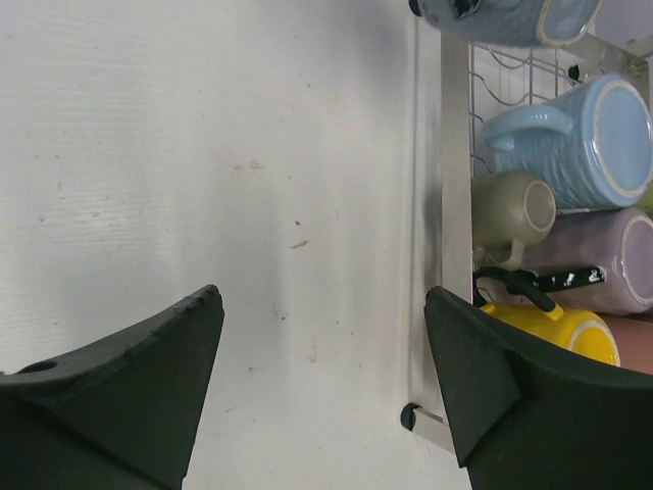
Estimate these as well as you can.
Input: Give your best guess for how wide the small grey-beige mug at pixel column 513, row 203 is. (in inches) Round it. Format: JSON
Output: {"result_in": 2}
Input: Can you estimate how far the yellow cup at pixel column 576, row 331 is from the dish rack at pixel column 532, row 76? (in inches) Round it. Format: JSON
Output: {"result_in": 13}
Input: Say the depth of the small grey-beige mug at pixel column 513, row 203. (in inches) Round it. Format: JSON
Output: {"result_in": 11}
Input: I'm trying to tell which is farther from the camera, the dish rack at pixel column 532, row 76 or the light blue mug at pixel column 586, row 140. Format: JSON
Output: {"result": "dish rack"}
